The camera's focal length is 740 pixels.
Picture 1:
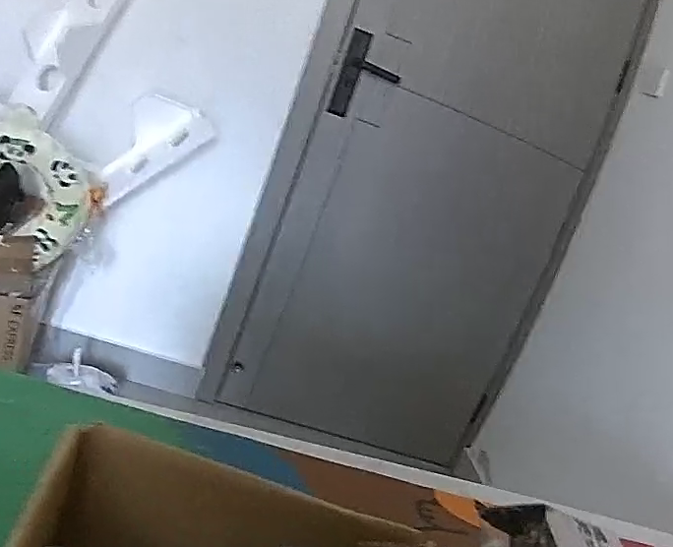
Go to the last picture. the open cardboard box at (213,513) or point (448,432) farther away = point (448,432)
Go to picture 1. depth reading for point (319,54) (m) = 1.84
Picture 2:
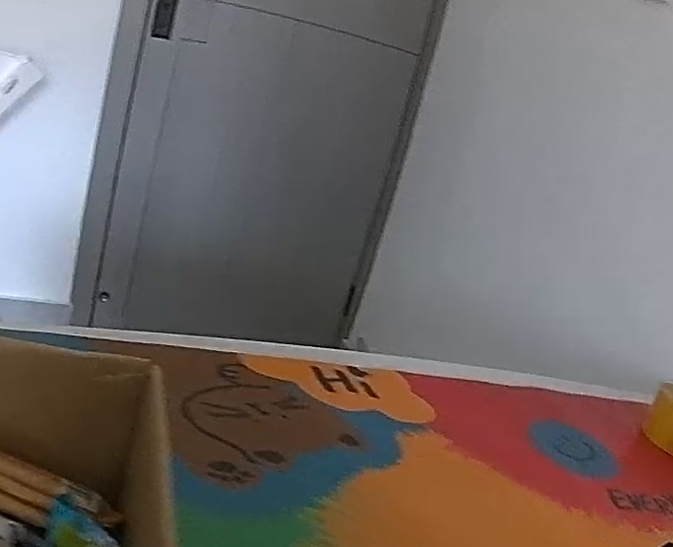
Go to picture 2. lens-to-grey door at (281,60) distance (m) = 1.99
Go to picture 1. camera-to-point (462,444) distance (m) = 2.29
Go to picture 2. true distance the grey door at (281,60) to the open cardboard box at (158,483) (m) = 1.85
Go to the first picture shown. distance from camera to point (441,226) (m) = 2.05
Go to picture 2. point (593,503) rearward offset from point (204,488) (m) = 0.14
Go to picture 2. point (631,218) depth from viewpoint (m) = 1.36
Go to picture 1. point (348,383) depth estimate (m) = 2.16
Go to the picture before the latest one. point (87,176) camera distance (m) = 1.56
